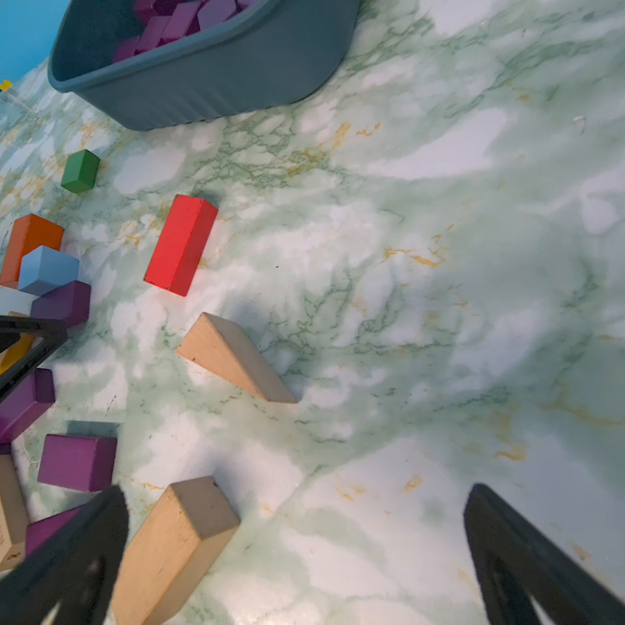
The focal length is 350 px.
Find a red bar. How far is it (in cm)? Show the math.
Pixel: (180, 246)
Endpoints: (164, 289), (199, 198)
Apparent size = √((199 - 164)² + (289 - 198)²) = 97 px
Physical size ≈ 5.9 cm
Distance from the camera = focal length × physical size / apparent size = 350 × 5.9 / 97 = 21.3 cm
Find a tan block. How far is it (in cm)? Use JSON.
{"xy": [172, 547], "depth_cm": 15.1}
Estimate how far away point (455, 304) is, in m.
0.15
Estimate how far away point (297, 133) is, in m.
0.22
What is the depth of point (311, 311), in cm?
18.3
